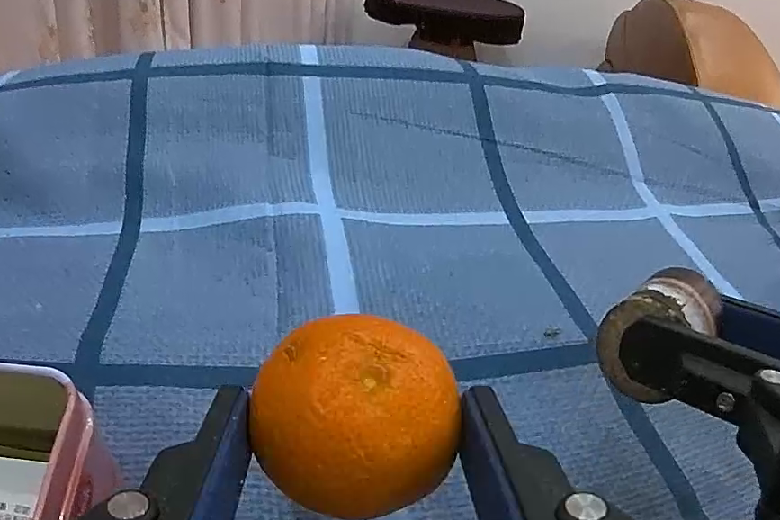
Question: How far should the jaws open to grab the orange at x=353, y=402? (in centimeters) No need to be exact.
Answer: 4 centimeters

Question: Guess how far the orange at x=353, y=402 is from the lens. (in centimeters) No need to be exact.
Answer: 10 centimeters

